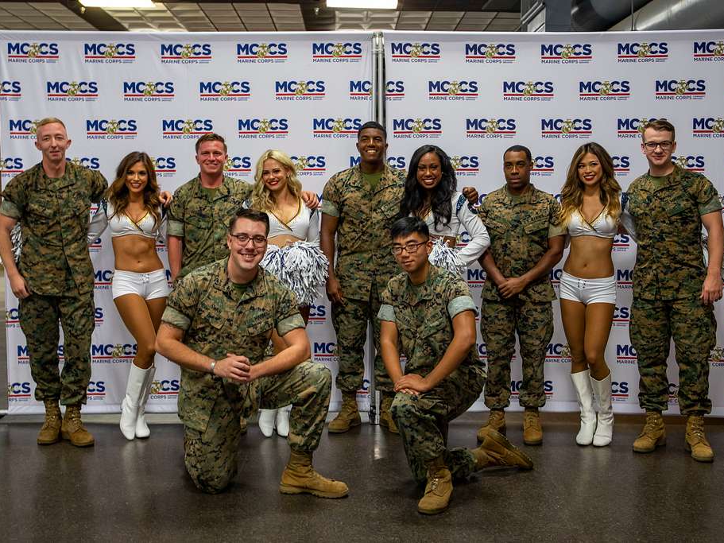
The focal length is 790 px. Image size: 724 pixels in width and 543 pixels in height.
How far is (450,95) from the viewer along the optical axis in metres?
4.95

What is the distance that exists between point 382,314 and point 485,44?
7.27 feet

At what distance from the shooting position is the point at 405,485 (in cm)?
370

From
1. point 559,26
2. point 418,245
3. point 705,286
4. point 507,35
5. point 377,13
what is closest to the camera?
point 418,245

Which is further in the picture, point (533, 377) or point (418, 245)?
point (533, 377)

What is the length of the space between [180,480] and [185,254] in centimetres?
135

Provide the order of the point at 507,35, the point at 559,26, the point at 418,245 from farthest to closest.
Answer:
the point at 559,26
the point at 507,35
the point at 418,245

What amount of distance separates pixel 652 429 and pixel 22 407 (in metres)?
3.80

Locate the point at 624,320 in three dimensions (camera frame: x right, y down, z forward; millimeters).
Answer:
(1662, 312, 5009)

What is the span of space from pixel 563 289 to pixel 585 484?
1.12 meters

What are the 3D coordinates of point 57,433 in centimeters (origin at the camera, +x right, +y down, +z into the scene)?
(-172, 92, 448)

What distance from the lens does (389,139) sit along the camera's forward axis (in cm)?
495

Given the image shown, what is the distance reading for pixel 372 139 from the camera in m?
4.48

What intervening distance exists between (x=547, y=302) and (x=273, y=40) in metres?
2.34

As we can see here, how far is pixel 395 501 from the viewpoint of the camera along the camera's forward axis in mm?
3478

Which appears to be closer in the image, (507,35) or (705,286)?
(705,286)

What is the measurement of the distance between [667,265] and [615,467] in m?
1.11

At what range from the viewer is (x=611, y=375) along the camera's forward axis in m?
4.90

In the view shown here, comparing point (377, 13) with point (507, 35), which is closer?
point (507, 35)

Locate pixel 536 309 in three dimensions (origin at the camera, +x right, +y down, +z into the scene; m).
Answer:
(0.97, 0.21, 4.42)

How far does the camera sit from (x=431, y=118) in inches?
195

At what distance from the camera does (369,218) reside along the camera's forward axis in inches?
181

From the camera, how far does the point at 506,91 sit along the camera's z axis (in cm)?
497
